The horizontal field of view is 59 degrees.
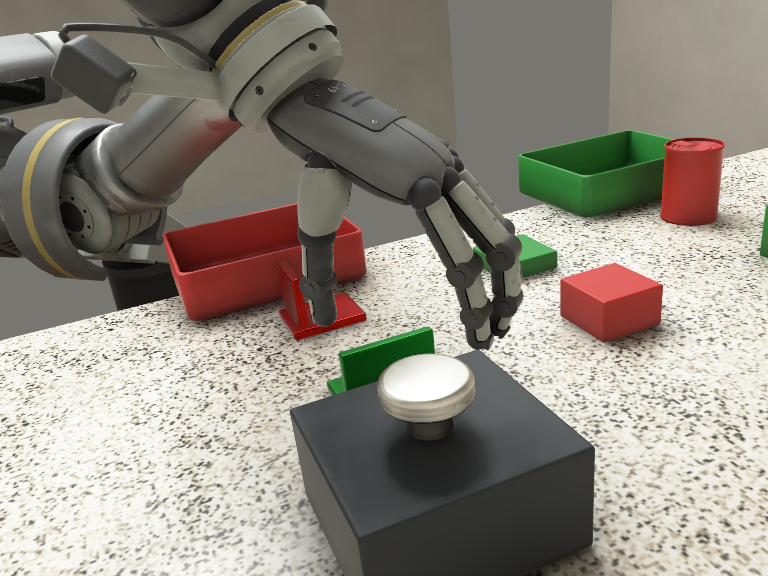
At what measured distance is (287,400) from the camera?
49.6 cm

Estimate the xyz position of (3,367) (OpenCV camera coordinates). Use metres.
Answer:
(-0.331, 0.069, 0.592)

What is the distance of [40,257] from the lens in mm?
781

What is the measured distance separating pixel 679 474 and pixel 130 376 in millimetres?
410

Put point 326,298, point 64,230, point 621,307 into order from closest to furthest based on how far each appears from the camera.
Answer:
1. point 326,298
2. point 621,307
3. point 64,230

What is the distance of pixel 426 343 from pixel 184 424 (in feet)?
0.596

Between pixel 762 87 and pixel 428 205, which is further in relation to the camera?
pixel 762 87

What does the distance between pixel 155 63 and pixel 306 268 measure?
12.855 ft

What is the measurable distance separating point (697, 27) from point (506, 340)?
2.388 meters

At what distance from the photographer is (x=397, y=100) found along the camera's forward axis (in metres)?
4.461

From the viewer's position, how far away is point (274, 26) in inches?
11.40

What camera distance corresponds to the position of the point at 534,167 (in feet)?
2.721

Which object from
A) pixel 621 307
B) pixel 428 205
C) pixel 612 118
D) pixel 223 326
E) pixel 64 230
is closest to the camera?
pixel 428 205

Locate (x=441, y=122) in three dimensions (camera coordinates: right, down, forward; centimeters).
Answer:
(39.1, -112.6, 463.7)

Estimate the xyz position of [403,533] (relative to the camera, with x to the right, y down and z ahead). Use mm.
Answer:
(8, 104, 289)

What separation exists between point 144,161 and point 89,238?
0.142m

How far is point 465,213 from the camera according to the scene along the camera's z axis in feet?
0.984

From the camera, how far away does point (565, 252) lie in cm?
68.7

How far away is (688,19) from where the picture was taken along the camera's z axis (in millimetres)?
2485

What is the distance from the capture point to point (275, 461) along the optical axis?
0.433 metres

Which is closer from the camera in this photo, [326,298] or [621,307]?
[326,298]

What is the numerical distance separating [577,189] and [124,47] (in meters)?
3.618

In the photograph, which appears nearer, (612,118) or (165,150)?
(165,150)
